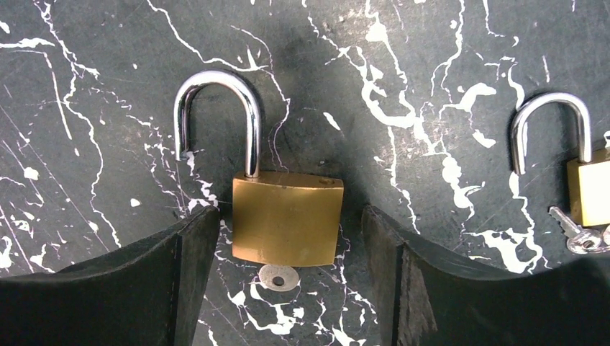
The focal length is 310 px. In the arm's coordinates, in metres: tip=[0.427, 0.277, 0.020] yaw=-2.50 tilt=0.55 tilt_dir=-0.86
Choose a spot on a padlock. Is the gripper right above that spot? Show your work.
Padlock: pixel (286, 203)
Going straight down, the gripper lands at: (289, 213)
Offset right in the picture: about 0.001 m
Offset up in the picture: about 0.011 m
Picture right, in the arm's axes = (cos(yaw), sin(yaw)) = (cos(-2.50), sin(-2.50)) = (-0.801, -0.598)
Picture up, in the arm's axes = (-sin(yaw), cos(yaw)) = (0.598, -0.801)
Move = offset right * picture right + offset up * picture up = 0.001 * (-0.801, -0.598) + 0.011 * (0.598, -0.801) = (0.006, -0.009) m
Goal = tip + move = (0.427, 0.277) + (0.006, -0.009) = (0.433, 0.268) m
Distance to move = sqrt(0.006^2 + (-0.009)^2) = 0.011 m
Lined up (within 0.02 m)? 0.011 < 0.02, so yes
